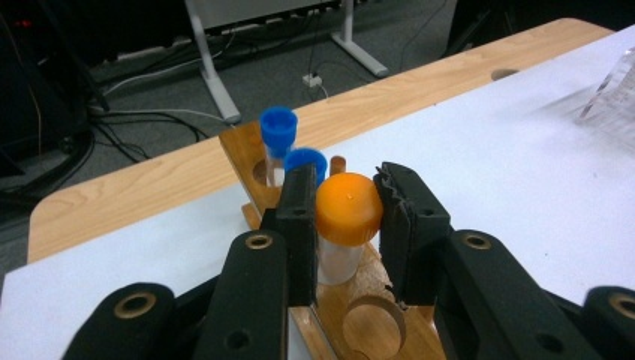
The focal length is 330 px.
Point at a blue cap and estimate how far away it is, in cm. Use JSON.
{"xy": [279, 119], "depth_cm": 14.0}
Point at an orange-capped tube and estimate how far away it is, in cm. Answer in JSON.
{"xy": [349, 210], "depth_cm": 8.6}
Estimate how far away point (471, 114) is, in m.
0.34
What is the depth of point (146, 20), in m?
1.67
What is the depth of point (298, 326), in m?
0.18
